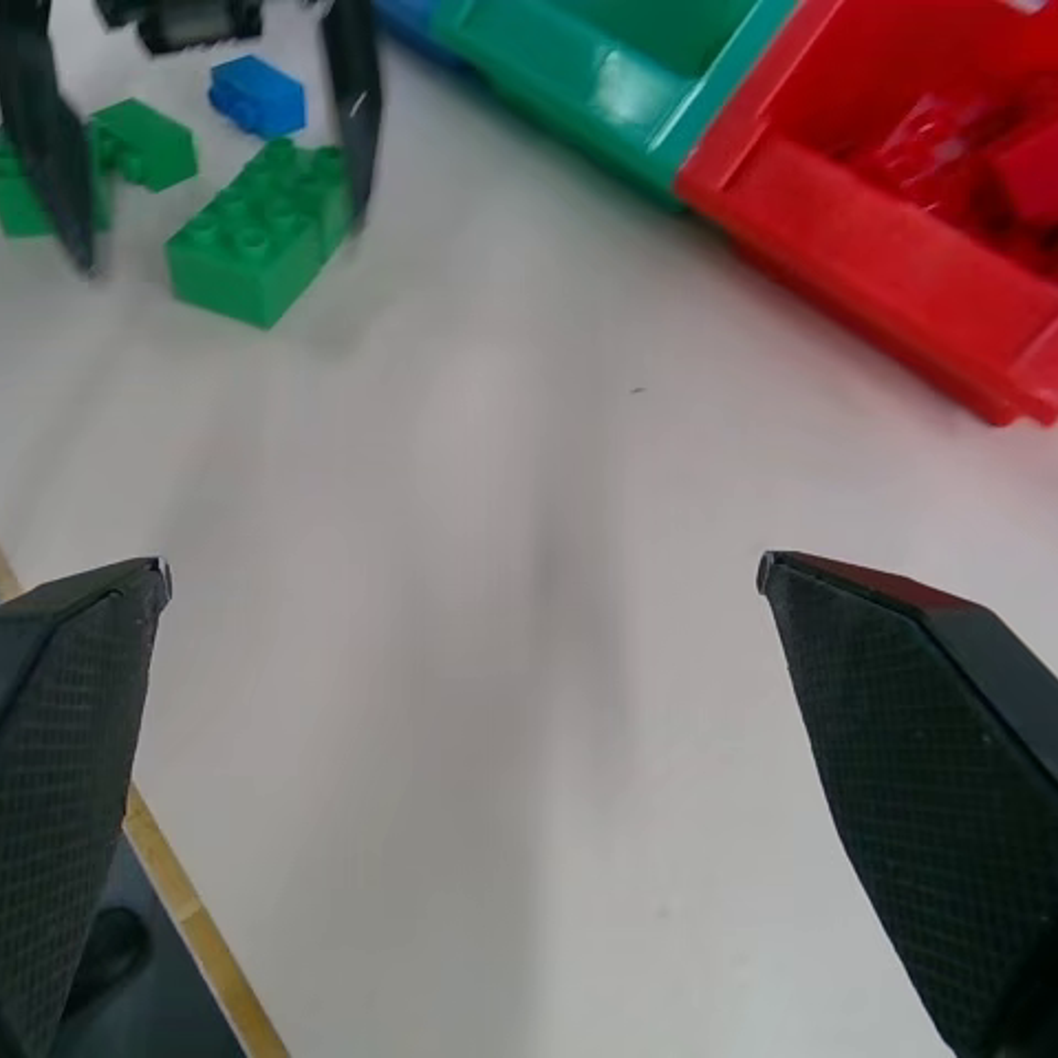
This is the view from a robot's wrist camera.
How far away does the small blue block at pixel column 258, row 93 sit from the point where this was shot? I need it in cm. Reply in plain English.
The estimated depth of the small blue block at pixel column 258, row 93 from the camera is 29.8 centimetres.

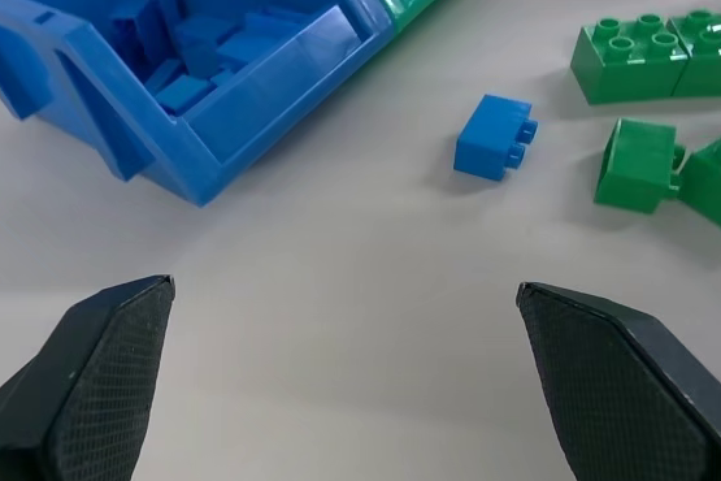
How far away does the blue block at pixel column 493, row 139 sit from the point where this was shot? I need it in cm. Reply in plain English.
The estimated depth of the blue block at pixel column 493, row 139 from the camera is 19.2 centimetres.

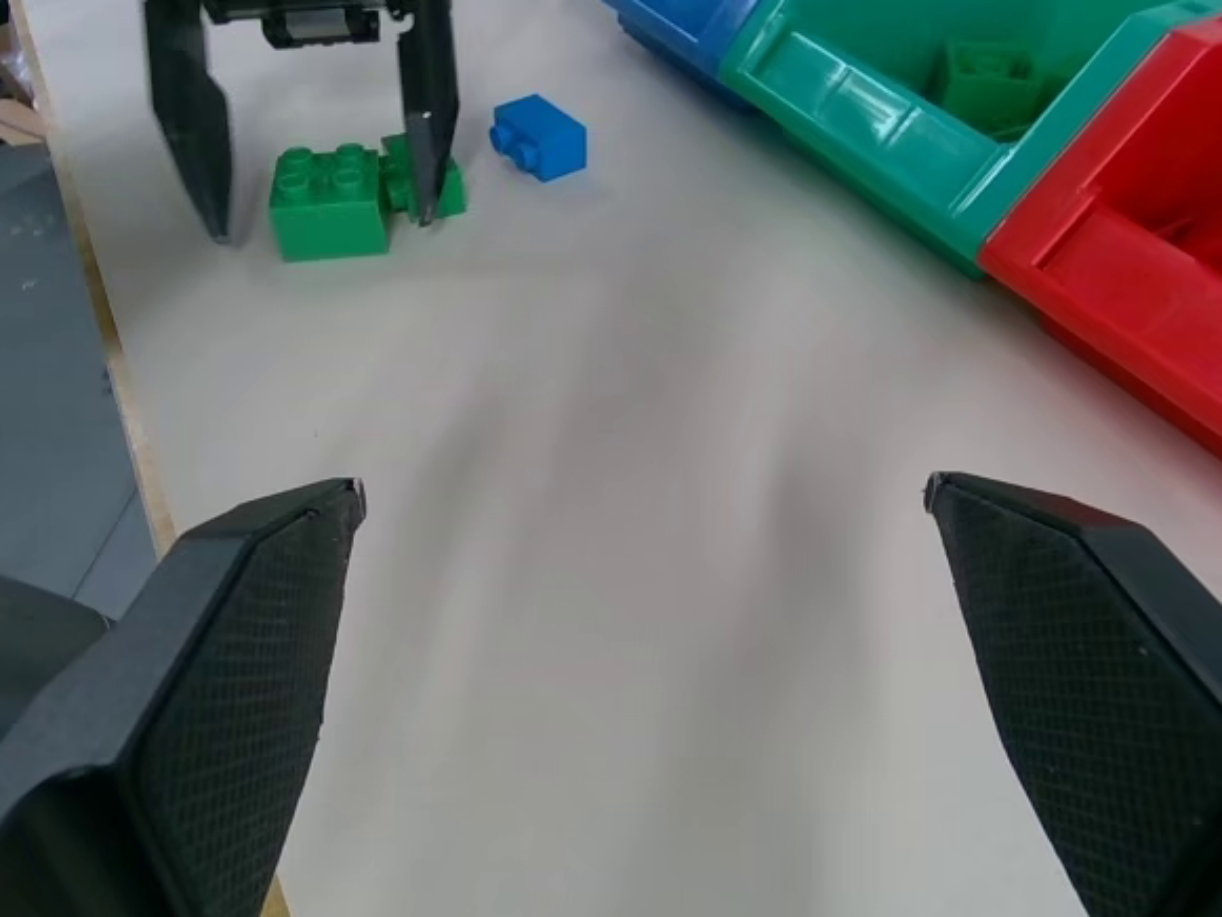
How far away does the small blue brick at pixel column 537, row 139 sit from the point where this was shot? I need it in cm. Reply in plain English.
The estimated depth of the small blue brick at pixel column 537, row 139 from the camera is 27.6 centimetres.

